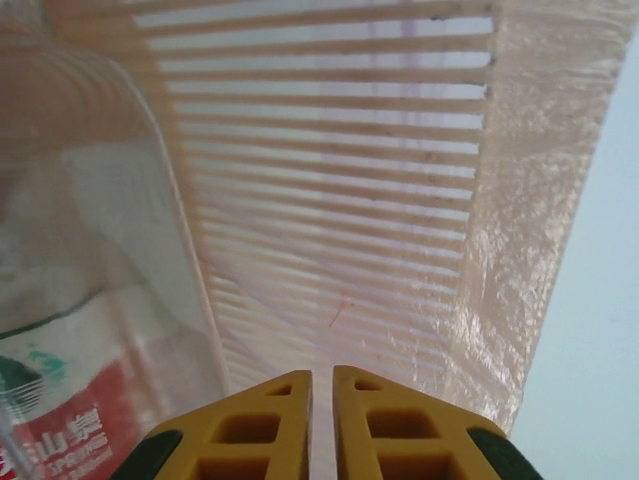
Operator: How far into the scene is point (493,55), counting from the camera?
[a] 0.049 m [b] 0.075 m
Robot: b
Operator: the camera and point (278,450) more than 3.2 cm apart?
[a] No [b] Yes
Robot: b
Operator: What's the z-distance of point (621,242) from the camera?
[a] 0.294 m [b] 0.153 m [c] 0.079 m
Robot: a
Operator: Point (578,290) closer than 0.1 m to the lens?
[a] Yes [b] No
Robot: b
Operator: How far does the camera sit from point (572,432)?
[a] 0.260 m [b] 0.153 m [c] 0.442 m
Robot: c
